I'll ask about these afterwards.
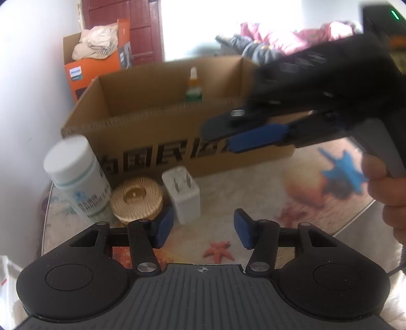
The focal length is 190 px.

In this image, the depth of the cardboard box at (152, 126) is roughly 17.4 cm.
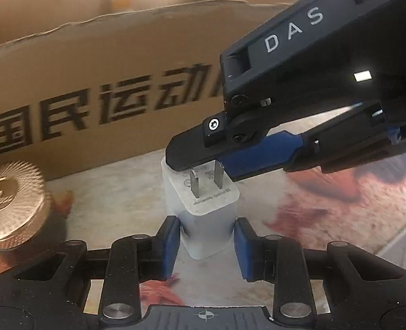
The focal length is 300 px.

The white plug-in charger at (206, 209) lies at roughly 12.5 cm from the camera.
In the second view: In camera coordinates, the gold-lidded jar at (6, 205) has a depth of 13.1 cm.
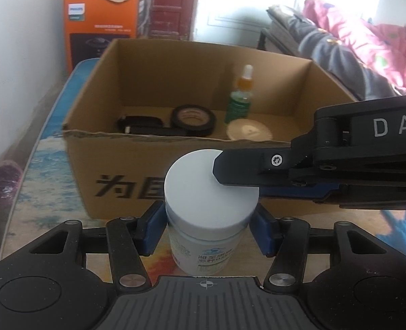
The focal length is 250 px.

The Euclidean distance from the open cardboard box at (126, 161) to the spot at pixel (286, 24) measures 104.2 cm.
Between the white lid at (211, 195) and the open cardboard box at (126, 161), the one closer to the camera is the white lid.
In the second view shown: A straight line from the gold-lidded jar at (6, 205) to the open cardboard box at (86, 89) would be 7.9 cm long.
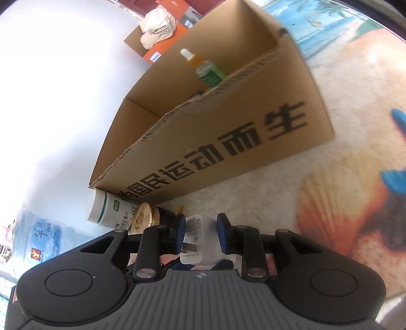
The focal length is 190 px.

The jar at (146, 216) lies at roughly 22.0 cm from the camera.
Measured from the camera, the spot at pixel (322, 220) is 12.0 cm away.
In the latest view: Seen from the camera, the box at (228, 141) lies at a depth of 14.3 cm.
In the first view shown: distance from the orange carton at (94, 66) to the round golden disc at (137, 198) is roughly 121.0 cm
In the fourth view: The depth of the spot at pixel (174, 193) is 24.6 cm.
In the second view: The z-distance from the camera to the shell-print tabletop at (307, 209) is 18.5 cm.
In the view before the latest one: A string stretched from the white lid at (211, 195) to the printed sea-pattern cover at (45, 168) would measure 23.8 cm.
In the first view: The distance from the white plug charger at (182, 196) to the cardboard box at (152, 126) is 7.0 cm.
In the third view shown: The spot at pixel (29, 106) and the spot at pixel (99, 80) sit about 103.8 cm from each other.
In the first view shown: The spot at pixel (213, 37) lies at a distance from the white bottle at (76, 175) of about 210.0 cm.
